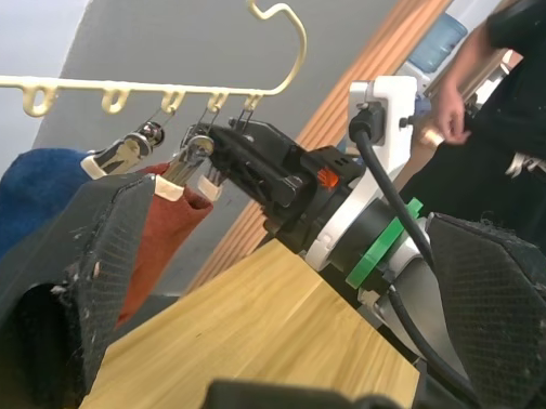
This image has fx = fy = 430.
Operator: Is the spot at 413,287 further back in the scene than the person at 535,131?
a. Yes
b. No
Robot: b
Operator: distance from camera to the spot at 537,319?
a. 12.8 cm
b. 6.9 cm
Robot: b
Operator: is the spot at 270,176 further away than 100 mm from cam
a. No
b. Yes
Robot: b
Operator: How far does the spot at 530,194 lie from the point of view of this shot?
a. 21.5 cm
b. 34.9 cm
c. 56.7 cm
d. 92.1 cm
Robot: d
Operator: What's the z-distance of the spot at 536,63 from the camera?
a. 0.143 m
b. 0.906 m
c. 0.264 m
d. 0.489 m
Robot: b
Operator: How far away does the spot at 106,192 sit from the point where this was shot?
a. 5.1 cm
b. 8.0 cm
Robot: b
